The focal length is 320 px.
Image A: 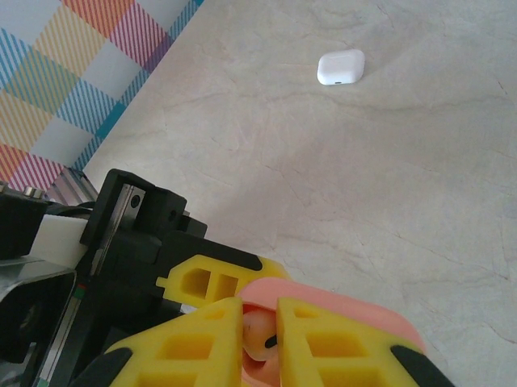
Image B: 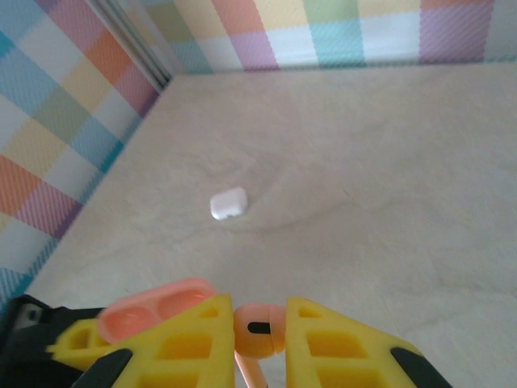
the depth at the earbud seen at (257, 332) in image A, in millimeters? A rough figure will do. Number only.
99
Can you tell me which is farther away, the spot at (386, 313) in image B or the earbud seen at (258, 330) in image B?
spot at (386, 313) in image B
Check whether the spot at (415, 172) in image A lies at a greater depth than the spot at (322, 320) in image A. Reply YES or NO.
YES
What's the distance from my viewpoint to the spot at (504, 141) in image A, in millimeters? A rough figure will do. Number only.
319
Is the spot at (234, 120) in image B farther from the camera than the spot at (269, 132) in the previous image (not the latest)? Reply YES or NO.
YES
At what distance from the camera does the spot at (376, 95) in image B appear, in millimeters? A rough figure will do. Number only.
509
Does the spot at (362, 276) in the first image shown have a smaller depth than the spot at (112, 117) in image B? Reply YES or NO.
YES
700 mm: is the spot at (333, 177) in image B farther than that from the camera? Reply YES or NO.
NO
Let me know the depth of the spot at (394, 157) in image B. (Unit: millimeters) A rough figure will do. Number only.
439
